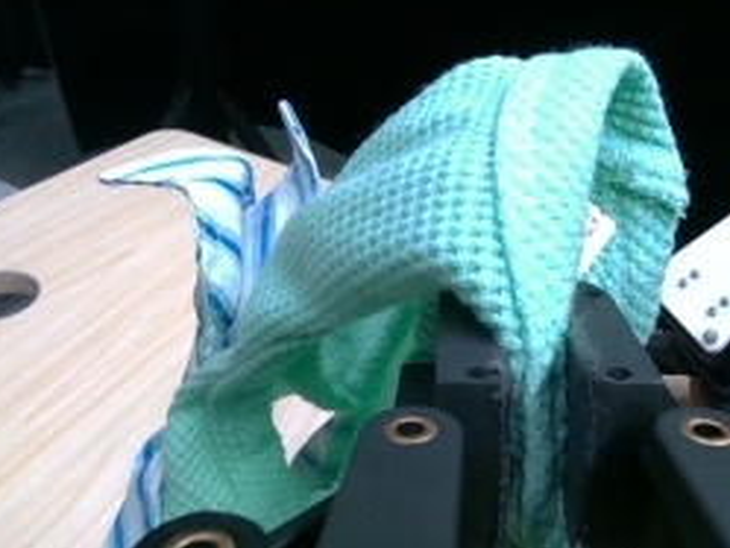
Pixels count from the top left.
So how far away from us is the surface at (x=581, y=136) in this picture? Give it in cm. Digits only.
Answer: 8.9
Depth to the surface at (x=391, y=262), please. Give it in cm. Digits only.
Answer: 9.1
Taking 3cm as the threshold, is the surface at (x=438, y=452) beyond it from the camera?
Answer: yes
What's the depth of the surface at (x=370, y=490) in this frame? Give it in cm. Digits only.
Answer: 6.2
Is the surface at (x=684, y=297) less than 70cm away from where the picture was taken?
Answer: yes
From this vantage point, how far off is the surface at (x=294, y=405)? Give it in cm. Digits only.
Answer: 36.6
